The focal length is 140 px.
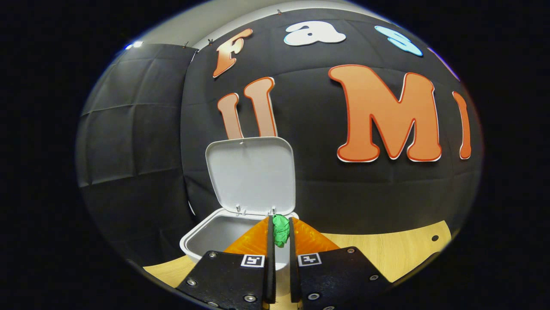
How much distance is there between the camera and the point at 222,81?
456 mm

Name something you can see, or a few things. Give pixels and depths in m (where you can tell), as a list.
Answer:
- wooden desk (386, 249)
- grey garbage bin (206, 237): 0.221 m
- green crumpled paper (280, 228): 0.124 m

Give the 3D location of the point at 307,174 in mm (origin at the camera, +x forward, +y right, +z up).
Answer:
(411, 99, -53)

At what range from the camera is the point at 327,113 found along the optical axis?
336mm

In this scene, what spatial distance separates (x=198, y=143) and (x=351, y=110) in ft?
1.951

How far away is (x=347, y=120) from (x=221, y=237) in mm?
476

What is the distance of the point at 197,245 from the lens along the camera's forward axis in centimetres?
18.5

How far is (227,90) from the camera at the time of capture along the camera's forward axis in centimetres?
45.5

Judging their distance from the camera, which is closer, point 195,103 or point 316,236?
point 316,236

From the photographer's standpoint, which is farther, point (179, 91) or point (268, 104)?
point (179, 91)

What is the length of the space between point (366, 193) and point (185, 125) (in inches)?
31.40

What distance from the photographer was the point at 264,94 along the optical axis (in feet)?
1.226

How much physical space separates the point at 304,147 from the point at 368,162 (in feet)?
0.631

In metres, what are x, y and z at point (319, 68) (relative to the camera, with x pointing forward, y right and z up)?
(0.308, 0.132, 0.306)

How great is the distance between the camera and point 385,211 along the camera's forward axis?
0.319 meters

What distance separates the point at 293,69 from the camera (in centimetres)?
34.4

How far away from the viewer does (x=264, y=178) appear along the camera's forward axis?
0.941ft

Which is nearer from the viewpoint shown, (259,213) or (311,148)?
(259,213)
